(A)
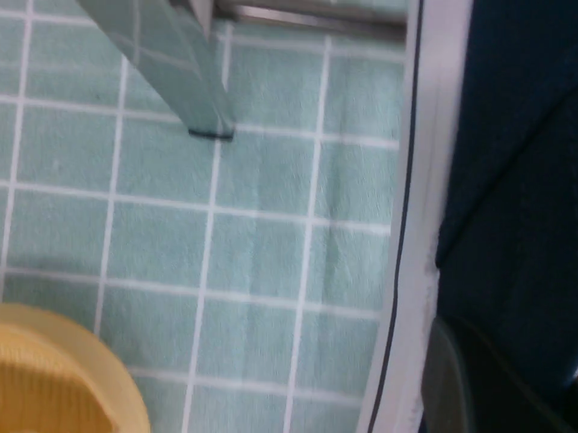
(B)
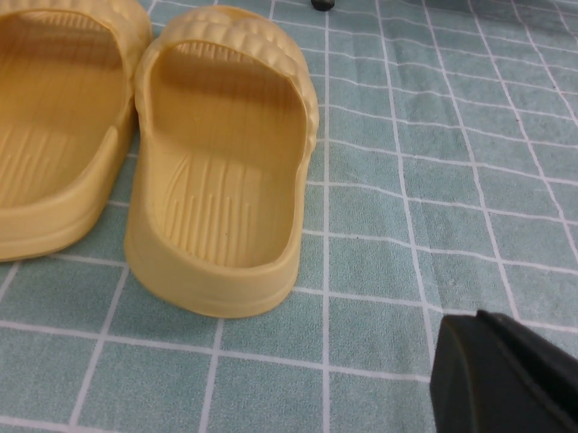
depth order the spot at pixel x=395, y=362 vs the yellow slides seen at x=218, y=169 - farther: The yellow slides seen at x=218, y=169.
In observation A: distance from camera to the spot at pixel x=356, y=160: 268 mm.
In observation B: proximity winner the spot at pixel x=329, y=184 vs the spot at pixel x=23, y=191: The spot at pixel x=23, y=191.
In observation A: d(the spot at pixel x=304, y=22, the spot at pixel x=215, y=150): 76 mm.
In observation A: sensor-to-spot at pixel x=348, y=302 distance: 266 mm.
